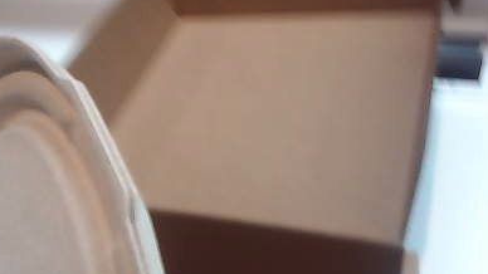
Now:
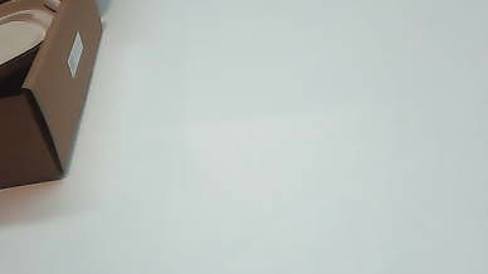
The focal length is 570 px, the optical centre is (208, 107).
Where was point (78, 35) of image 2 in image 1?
out of view
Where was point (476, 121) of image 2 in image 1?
out of view
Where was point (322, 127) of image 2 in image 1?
out of view
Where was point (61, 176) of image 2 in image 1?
out of view
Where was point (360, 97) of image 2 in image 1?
out of view
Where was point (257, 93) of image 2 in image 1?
out of view
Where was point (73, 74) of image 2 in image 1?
out of view
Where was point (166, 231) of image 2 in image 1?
out of view
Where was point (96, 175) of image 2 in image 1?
out of view
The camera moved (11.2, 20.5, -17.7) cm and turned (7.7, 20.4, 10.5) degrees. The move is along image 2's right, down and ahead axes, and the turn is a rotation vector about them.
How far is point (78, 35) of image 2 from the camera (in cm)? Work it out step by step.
In image 1: out of view, so can't triangulate
Estimated depth ≈ 40.4 cm
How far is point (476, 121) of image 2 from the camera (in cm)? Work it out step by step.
In image 1: out of view, so can't triangulate
Estimated depth ≈ 31.2 cm
